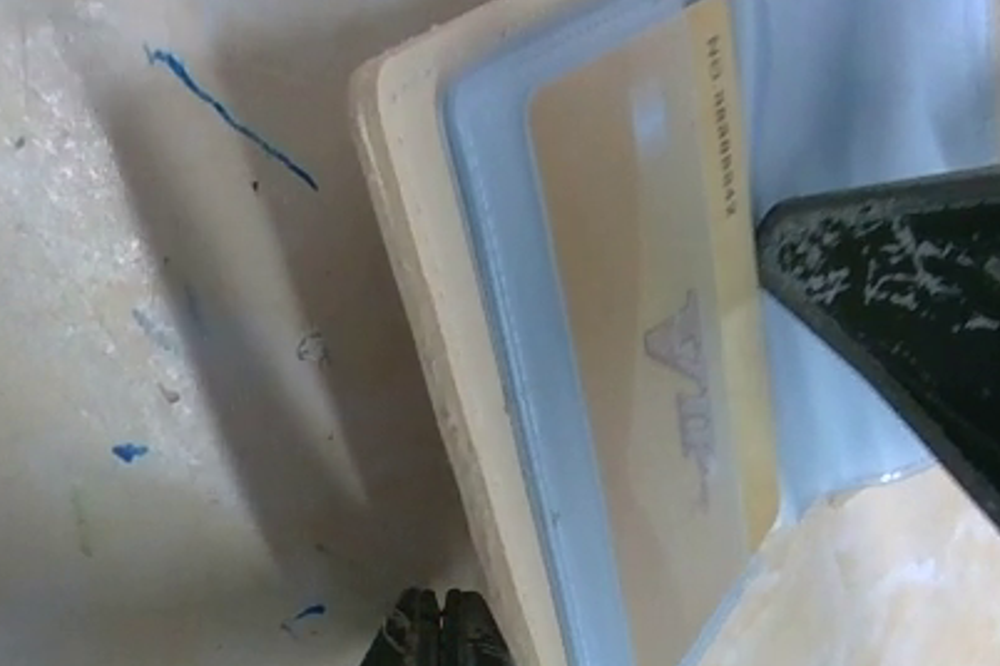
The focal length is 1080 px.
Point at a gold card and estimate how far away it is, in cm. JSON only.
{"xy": [638, 120], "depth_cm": 14.6}
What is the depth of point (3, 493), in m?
0.12
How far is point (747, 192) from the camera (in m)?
0.17
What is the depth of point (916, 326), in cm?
15.0
